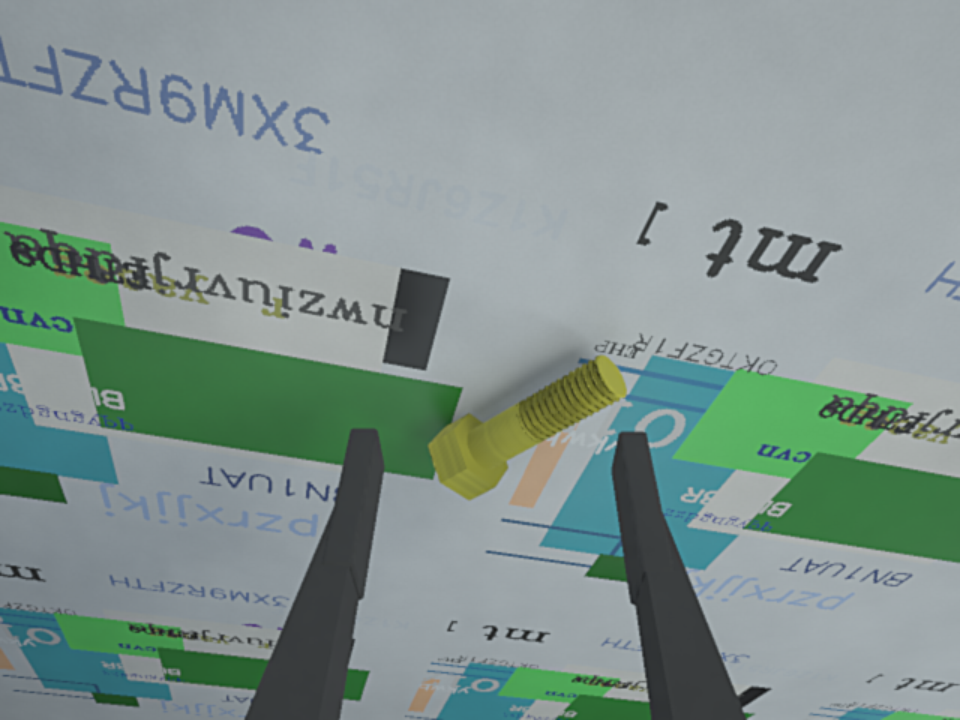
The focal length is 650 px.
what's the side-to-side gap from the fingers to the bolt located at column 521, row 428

Just about 0.6 cm right.

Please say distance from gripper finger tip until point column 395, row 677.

Roughly 21.2 cm.

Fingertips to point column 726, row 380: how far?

Distance is 6.3 cm.

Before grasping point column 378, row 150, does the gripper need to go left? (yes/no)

yes

